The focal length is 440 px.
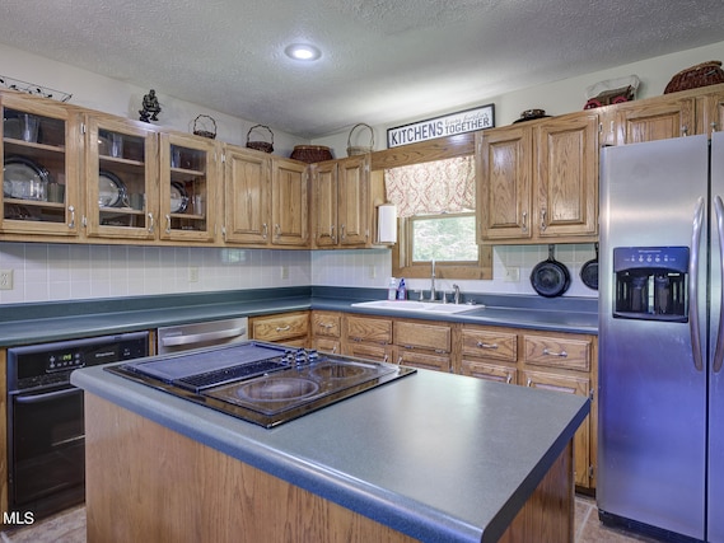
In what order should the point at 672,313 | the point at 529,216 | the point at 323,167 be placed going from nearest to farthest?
the point at 672,313
the point at 529,216
the point at 323,167

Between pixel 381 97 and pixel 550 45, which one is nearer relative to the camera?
pixel 550 45

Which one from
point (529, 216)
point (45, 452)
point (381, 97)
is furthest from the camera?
point (381, 97)

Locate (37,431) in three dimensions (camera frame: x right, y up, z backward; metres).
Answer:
(-1.56, -0.77, -2.17)

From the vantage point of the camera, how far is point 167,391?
44.0 inches

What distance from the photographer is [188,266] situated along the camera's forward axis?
3404 millimetres

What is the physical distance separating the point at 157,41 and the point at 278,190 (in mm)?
1400

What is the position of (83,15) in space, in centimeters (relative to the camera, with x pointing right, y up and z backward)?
(-135, 124, -218)

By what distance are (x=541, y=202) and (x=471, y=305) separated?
0.92 metres

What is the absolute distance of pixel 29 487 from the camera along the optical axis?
217cm

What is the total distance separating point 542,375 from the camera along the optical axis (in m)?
2.39

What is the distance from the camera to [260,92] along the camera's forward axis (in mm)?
3109

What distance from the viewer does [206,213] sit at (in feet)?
10.3

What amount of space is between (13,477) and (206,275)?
5.70ft

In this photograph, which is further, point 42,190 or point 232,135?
point 232,135

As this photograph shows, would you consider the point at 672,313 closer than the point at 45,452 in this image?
Yes

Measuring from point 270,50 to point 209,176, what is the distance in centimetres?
104

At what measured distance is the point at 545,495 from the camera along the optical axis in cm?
90

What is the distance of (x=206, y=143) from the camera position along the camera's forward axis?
10.3 ft

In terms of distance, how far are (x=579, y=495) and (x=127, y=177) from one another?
10.6 ft

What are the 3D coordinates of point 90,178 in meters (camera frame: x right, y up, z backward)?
(-1.55, 0.53, -2.57)

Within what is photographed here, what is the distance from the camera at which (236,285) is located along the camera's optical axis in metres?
3.72

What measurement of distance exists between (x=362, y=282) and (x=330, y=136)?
4.63 feet
